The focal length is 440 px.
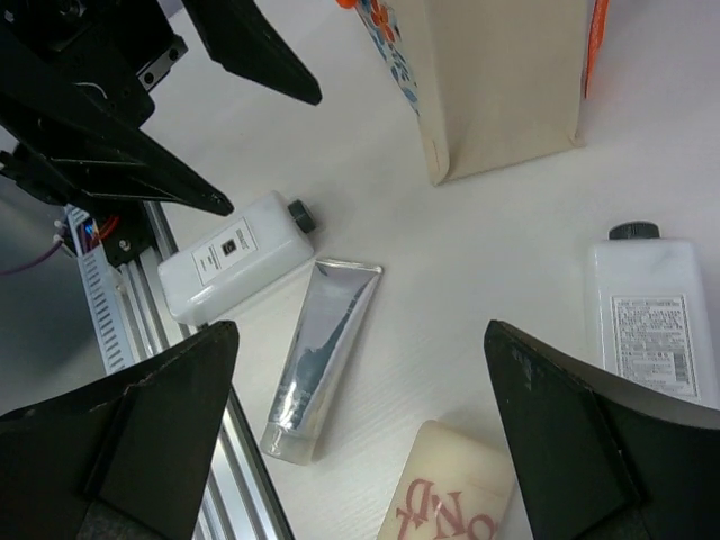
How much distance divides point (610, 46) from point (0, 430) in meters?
0.546

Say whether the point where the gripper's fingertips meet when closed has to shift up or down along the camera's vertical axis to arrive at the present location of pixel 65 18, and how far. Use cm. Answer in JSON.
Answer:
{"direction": "up", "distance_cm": 13.1}

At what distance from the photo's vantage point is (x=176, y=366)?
10.6cm

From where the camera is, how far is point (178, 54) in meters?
0.241

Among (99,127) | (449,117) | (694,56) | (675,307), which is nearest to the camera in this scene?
(99,127)

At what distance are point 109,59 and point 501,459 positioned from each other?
340mm

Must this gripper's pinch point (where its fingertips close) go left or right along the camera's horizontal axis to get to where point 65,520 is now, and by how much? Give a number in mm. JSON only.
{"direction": "left", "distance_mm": 45}

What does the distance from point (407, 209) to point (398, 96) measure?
0.146 m

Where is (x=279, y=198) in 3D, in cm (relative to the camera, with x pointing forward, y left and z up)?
(46.4, 8.9, 8.0)

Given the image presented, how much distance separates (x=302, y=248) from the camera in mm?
451

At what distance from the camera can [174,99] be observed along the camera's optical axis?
0.630 metres

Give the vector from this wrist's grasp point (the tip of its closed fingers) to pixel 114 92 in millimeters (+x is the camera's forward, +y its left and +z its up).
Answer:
(61, 119, 107)

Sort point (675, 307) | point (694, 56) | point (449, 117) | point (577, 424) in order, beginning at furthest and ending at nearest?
point (694, 56) → point (449, 117) → point (675, 307) → point (577, 424)

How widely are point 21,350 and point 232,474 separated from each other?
0.366 metres

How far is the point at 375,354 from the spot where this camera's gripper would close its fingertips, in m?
0.277

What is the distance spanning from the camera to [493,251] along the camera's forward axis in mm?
415

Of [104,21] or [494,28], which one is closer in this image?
[104,21]

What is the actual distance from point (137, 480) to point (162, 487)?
0.012m

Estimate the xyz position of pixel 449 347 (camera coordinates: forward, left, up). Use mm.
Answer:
(401, -77, -66)

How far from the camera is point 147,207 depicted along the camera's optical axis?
0.576 metres

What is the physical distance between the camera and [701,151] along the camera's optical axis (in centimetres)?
38.3

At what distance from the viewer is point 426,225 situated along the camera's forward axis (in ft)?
1.459

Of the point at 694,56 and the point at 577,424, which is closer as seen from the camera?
the point at 577,424

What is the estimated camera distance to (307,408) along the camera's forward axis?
38.7 cm

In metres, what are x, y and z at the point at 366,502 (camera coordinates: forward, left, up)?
(0.383, -0.001, -0.199)

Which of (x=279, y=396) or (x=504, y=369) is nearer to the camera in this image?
(x=504, y=369)
